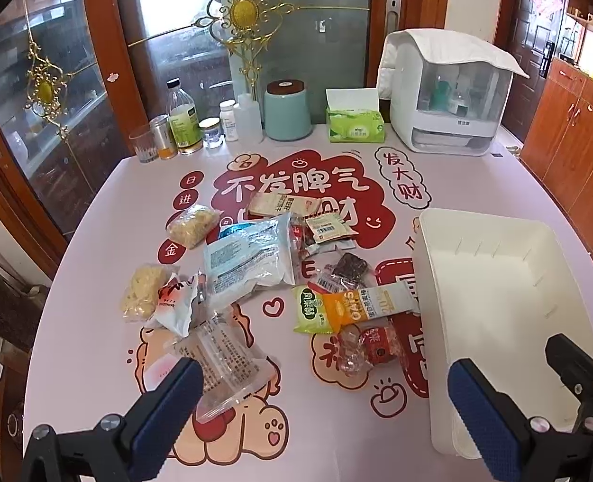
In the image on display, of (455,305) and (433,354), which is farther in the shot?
(455,305)

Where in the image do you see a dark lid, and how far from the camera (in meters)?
(286, 86), 0.605 meters

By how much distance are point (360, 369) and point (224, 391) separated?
16.1cm

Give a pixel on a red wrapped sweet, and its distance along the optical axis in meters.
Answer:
[379, 343], 0.305 meters

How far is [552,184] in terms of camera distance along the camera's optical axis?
4.806 ft

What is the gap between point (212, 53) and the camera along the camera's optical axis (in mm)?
594

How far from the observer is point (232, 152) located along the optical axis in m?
0.663

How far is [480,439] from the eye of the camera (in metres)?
0.063

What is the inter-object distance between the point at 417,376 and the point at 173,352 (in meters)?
0.316

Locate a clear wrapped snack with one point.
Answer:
(230, 365)

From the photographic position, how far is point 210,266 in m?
0.407

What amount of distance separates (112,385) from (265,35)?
0.757 meters

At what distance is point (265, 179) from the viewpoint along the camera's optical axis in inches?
22.68

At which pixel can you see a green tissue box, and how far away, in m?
(355, 125), 0.622 m

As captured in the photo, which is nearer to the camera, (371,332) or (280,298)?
(371,332)

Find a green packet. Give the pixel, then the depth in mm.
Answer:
(309, 315), 352 mm

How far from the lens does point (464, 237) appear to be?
389mm

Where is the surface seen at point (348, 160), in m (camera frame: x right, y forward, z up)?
(0.108, 0.605, 0.175)

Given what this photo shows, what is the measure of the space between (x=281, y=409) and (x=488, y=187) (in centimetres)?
59.3

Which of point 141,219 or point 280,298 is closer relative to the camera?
point 280,298

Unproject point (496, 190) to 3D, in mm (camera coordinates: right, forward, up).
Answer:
(435, 531, 128)

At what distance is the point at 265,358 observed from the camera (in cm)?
33.6
